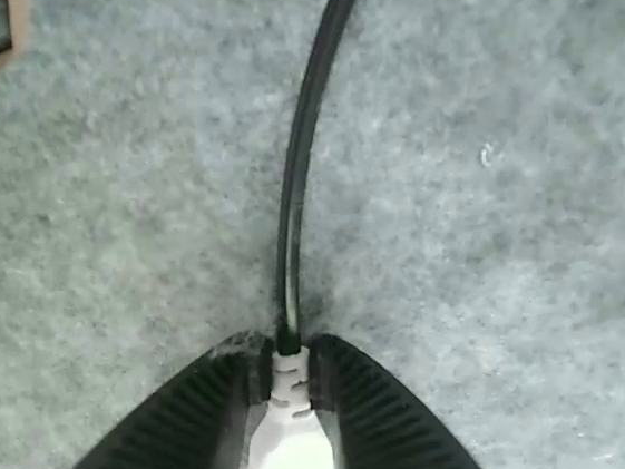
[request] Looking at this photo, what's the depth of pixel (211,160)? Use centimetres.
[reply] About 11.8 cm.
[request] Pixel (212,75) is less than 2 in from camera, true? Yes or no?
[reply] no
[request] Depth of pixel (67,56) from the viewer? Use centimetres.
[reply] Somewhere near 11.0 cm.
